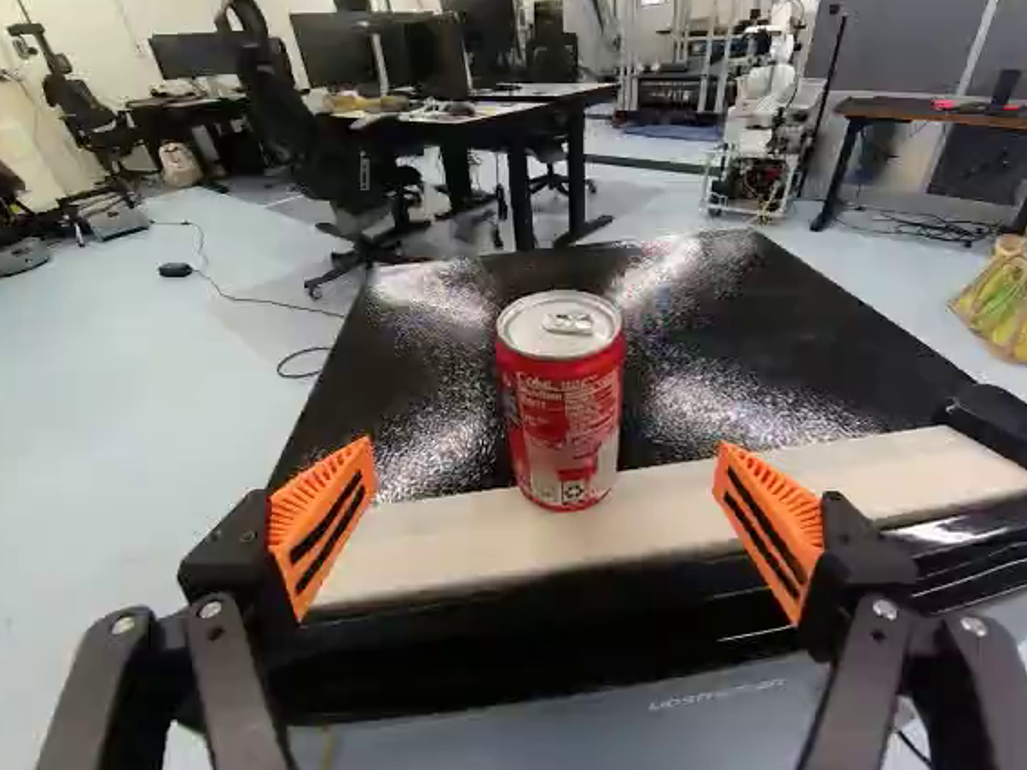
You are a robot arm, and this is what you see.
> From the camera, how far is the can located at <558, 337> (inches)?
7.1
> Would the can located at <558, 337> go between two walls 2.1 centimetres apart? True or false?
false
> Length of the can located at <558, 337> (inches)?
4.4
